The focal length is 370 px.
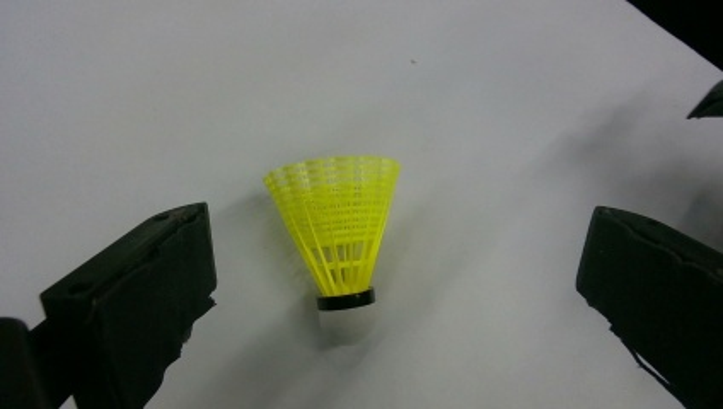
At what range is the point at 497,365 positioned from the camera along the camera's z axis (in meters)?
0.186

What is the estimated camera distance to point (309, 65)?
0.789 ft

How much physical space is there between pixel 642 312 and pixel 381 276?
13.0 centimetres

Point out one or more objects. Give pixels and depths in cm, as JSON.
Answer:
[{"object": "yellow shuttlecock", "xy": [338, 230], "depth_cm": 15.7}]

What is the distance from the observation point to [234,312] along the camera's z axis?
6.86 inches

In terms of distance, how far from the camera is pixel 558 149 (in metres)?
0.250

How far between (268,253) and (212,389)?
0.065 metres

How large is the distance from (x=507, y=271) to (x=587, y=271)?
126 millimetres

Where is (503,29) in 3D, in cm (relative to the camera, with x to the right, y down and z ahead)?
(11.1, -13.7, 28.7)

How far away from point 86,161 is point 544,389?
0.262 metres

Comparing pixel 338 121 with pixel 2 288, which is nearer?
pixel 2 288

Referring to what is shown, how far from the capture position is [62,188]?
18.3 centimetres

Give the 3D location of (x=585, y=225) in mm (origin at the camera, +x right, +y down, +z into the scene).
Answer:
(139, 13, 229)

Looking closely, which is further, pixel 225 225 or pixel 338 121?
pixel 338 121

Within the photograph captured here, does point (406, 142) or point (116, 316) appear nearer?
point (116, 316)

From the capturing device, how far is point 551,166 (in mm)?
243

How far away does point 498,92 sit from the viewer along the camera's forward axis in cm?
26.0

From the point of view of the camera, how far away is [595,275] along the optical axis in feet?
0.277
